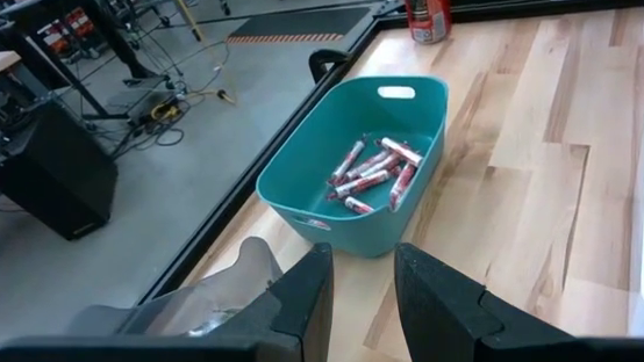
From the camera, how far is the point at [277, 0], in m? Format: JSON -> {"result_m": 4.165}
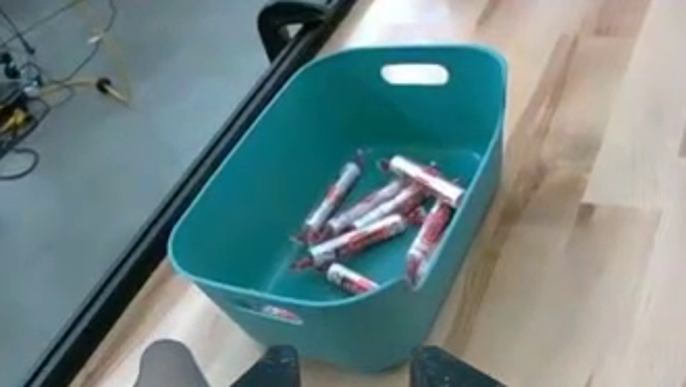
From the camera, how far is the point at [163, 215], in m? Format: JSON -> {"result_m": 0.501}
